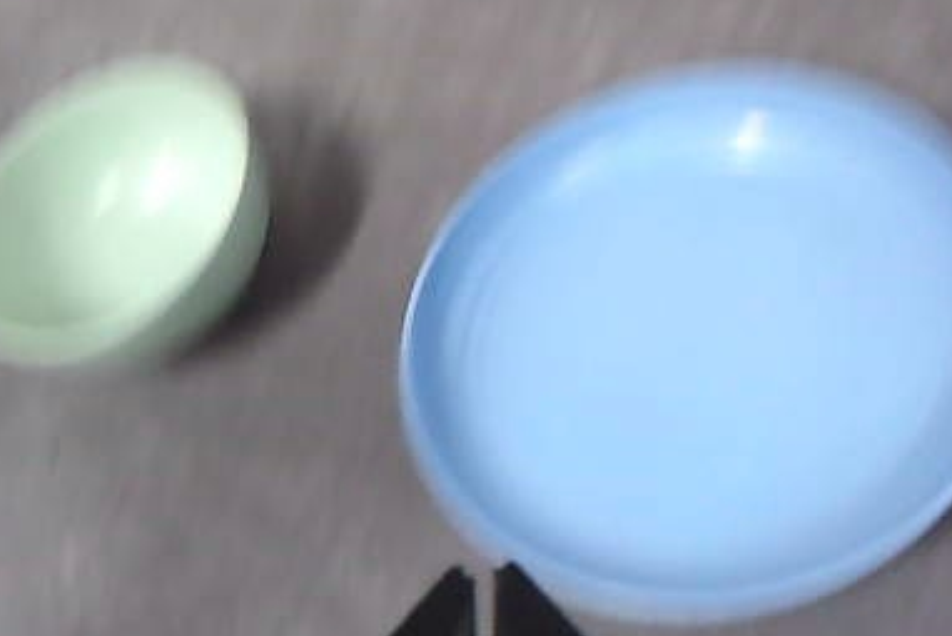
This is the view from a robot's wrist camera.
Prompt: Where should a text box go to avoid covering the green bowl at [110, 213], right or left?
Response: right

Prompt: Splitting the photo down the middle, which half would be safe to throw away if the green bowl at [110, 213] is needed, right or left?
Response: right

